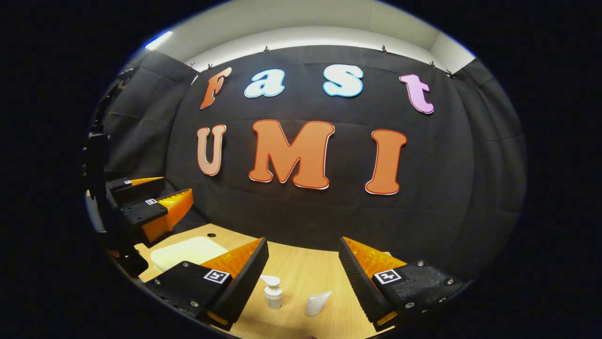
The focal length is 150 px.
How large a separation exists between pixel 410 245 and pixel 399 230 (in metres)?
0.145

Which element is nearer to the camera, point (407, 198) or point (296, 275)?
point (296, 275)

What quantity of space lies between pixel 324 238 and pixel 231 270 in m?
0.598

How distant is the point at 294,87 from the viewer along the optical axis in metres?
0.548

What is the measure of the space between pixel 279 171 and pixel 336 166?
219 mm

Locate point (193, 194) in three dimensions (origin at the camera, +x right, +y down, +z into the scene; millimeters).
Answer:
(-644, 132, 705)

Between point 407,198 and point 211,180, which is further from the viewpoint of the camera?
point 211,180

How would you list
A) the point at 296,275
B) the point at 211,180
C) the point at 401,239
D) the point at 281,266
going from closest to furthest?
the point at 296,275 < the point at 281,266 < the point at 401,239 < the point at 211,180

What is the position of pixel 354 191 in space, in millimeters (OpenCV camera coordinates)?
(193, 75, 545)

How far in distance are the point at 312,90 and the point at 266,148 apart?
0.336 meters

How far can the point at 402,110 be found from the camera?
0.468 metres

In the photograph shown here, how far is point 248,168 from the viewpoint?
615 mm

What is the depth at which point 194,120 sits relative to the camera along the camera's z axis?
25.91 inches

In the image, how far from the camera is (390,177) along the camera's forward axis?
51.1 cm

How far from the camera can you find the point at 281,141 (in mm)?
569

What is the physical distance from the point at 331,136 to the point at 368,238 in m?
0.514

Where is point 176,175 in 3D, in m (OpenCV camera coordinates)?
(-0.818, 0.008, 0.710)

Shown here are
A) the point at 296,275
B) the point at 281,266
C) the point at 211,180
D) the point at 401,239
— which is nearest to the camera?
the point at 296,275

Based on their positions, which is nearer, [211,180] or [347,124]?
[347,124]

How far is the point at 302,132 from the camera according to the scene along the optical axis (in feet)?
1.808

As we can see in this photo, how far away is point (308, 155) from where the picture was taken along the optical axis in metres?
0.555

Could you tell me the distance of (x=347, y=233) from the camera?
580 mm

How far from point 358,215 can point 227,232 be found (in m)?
0.664
